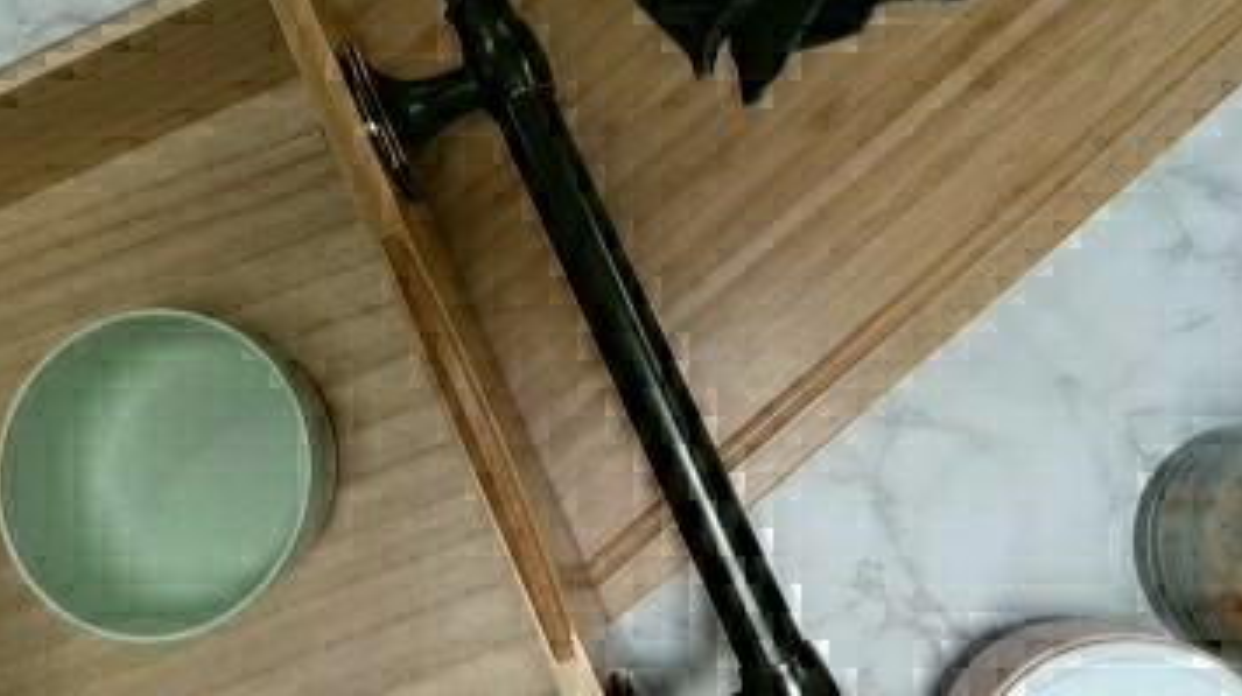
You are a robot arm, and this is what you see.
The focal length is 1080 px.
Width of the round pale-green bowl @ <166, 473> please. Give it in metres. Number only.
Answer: 0.118
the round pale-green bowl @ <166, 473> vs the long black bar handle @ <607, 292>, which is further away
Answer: round pale-green bowl
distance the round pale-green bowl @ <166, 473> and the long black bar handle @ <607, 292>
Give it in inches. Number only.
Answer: 7.3
